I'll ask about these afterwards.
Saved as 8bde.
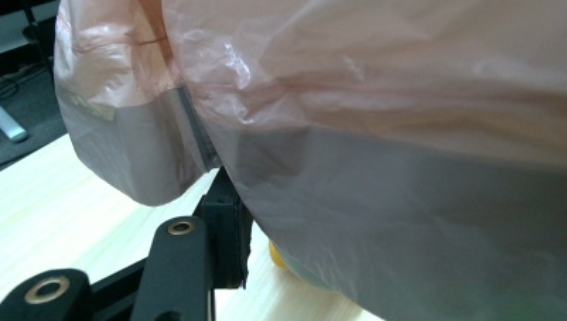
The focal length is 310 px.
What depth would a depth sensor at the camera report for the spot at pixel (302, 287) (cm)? 29.3
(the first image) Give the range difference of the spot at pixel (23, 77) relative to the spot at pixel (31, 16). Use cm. 72.8
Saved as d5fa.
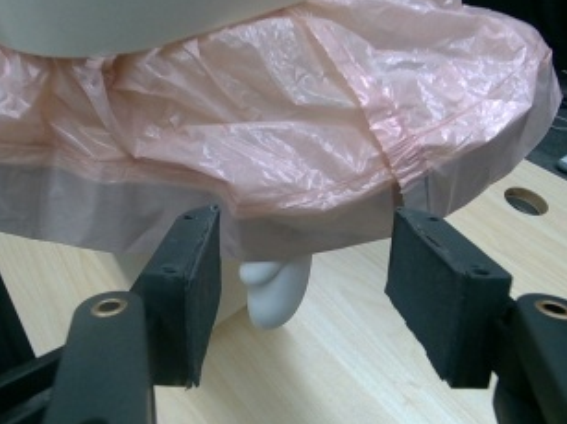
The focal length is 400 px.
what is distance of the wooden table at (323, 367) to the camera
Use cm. 32.6
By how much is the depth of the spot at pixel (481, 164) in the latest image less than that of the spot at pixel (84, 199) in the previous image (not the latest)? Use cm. 24.2
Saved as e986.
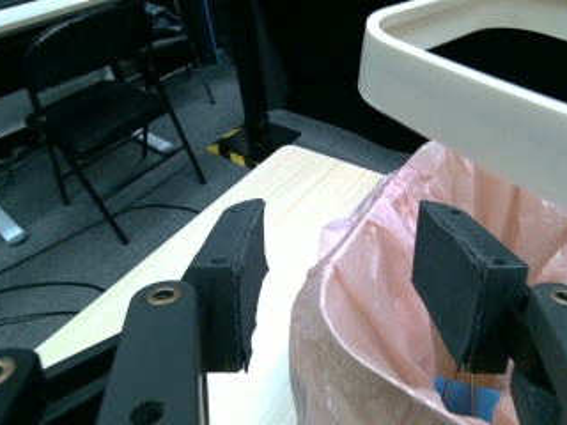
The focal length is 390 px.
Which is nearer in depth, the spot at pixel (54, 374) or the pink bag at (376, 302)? spot at pixel (54, 374)
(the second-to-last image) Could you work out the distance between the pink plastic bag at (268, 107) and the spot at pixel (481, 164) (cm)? 7.2
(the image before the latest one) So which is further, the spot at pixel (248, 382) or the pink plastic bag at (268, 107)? spot at pixel (248, 382)
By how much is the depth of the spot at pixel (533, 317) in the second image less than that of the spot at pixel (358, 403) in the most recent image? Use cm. 8.2
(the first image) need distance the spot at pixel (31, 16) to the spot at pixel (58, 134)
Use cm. 55.6
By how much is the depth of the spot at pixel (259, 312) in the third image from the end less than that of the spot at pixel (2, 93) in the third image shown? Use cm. 146.6
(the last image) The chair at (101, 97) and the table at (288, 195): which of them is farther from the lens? chair
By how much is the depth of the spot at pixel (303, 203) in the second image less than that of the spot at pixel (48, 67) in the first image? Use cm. 122.5
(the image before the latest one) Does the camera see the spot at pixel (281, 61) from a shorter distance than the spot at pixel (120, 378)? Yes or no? No
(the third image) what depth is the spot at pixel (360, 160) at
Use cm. 163.0
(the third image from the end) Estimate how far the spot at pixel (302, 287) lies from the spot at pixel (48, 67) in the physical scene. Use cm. 158.2
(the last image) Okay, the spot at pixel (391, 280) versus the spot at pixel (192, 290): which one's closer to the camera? spot at pixel (192, 290)
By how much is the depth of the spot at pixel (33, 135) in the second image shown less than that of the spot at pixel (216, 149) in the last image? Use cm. 184.8
